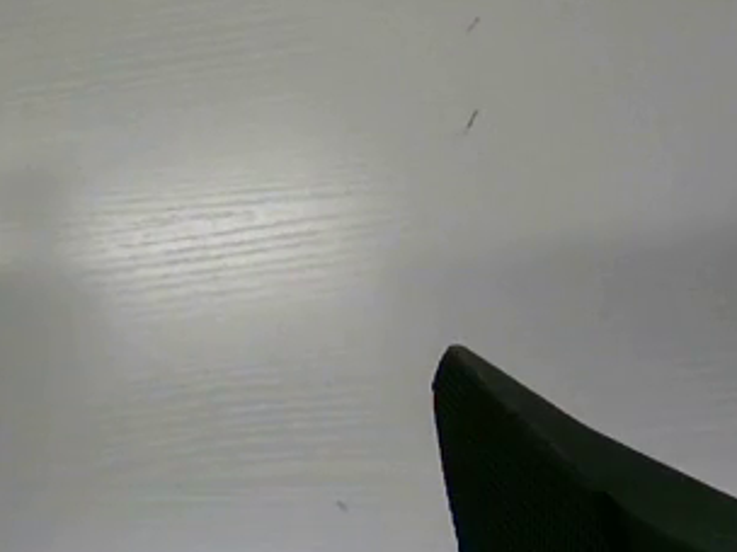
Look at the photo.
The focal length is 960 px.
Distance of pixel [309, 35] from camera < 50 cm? yes
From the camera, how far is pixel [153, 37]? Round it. 38 cm
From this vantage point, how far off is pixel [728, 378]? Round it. 37 cm
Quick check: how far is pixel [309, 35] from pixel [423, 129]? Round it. 6 cm
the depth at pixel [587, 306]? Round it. 37 cm
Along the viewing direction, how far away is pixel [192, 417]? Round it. 39 cm
